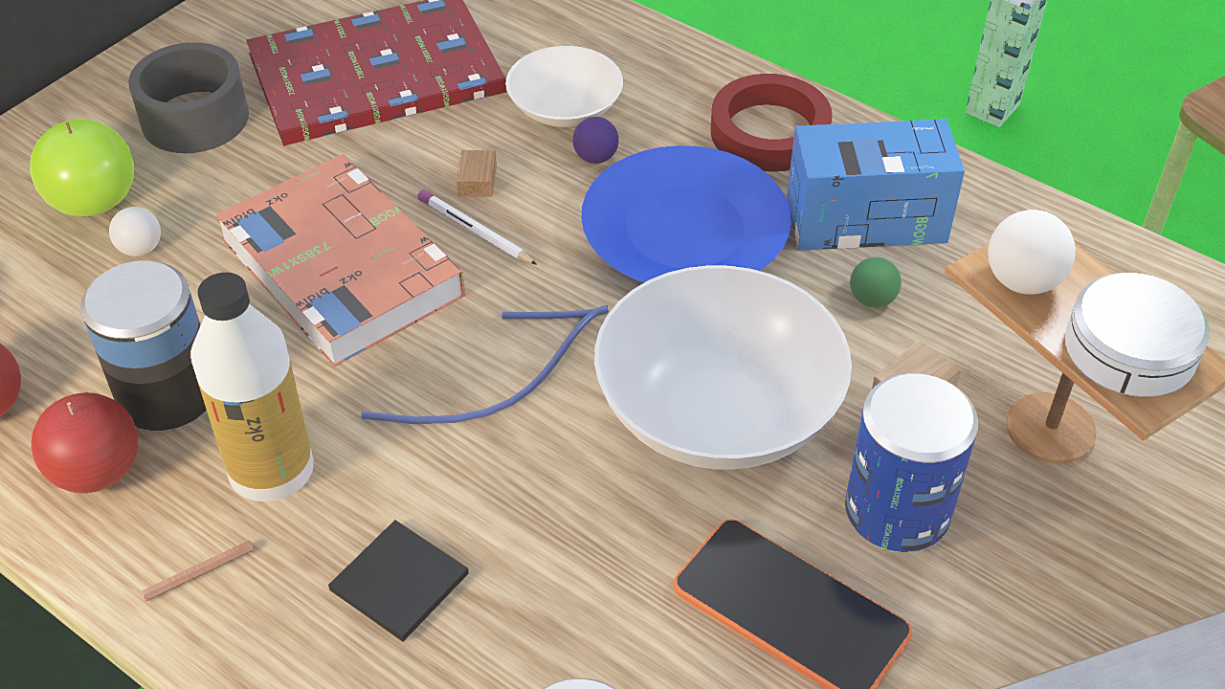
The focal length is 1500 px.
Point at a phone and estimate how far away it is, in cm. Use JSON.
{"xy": [792, 609], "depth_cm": 99.0}
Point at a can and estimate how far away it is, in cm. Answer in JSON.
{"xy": [146, 342], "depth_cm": 102.6}
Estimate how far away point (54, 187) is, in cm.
120.4
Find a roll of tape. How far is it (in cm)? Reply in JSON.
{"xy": [183, 78], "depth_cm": 134.9}
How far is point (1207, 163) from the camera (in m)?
2.65
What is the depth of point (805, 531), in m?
1.04
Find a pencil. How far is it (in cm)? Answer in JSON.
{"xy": [474, 227], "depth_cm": 123.3}
